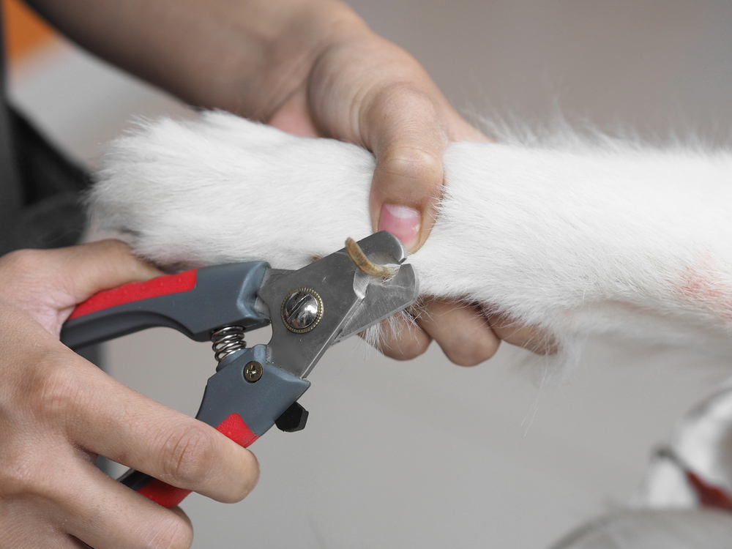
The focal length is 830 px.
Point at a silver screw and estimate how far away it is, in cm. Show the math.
Position in the image: (301, 310)
Edges: (293, 331), (310, 288)
Span in the image = sqrt((310 - 293)^2 + (331 - 288)^2) = 46 px
Real span ≈ 1.4 cm
Depth = focal length * real span / span in the image = 830 * 1.4 / 46 = 25.3 cm
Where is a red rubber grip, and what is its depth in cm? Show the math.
Position in the image: (137, 292)
Edges: (69, 317), (195, 276)
Span in the image = sqrt((195 - 69)^2 + (317 - 276)^2) = 133 px
Real span ≈ 4.4 cm
Depth = focal length * real span / span in the image = 830 * 4.4 / 133 = 27.5 cm
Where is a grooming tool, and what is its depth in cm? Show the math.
Position in the image: (251, 307)
Edges: (64, 342), (415, 278)
Span in the image = sqrt((415 - 64)^2 + (342 - 278)^2) = 357 px
Real span ≈ 11.2 cm
Depth = focal length * real span / span in the image = 830 * 11.2 / 357 = 26.0 cm
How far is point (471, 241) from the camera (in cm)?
25.8
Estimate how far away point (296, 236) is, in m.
0.267
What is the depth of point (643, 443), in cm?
38.2
